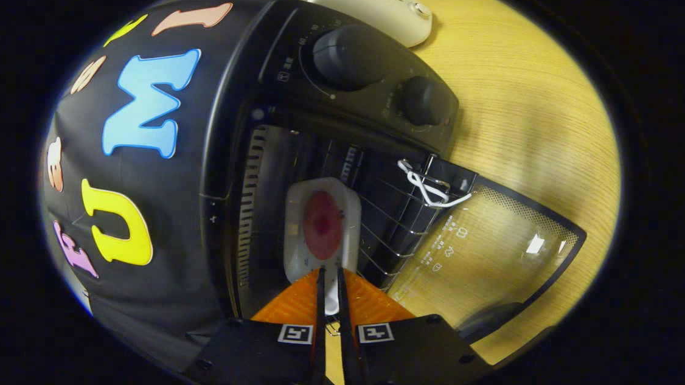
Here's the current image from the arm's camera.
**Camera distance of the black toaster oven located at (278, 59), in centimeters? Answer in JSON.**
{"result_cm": 6.1}

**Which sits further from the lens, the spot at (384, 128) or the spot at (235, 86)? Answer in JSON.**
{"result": "spot at (384, 128)"}

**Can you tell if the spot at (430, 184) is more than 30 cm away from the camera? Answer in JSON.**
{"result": false}

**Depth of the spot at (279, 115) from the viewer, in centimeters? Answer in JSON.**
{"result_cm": 7.8}

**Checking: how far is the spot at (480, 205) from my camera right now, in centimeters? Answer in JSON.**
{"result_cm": 13.3}

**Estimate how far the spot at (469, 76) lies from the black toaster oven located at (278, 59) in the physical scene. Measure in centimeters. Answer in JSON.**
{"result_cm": 20.4}

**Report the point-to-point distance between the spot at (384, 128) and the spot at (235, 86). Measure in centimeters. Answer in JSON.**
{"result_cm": 8.4}

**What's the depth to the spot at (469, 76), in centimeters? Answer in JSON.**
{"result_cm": 14.1}

